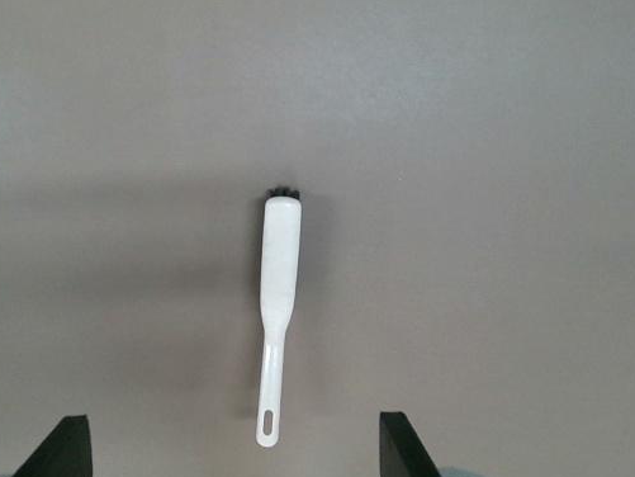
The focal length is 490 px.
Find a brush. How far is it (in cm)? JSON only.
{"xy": [283, 208], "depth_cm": 51.6}
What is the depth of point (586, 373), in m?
0.604
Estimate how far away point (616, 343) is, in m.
0.592
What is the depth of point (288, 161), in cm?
54.9
